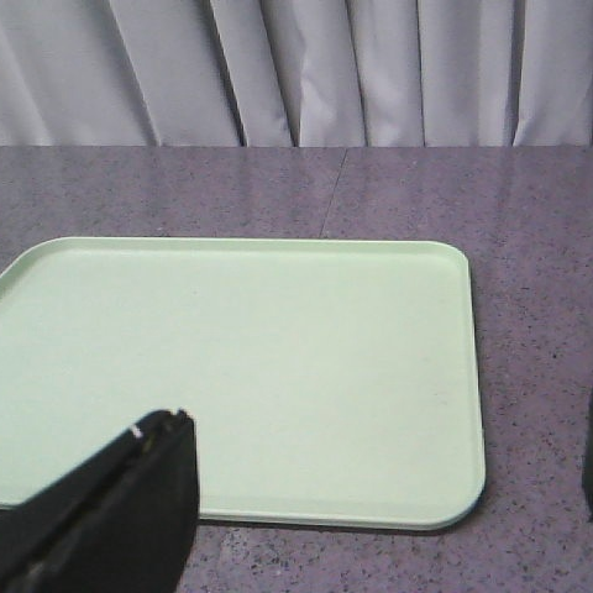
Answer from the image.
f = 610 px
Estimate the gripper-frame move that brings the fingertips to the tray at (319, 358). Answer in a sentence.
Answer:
Move the gripper 4.2 centimeters left, 12.3 centimeters down and 27.1 centimeters forward.
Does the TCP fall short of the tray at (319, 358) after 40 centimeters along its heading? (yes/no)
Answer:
no
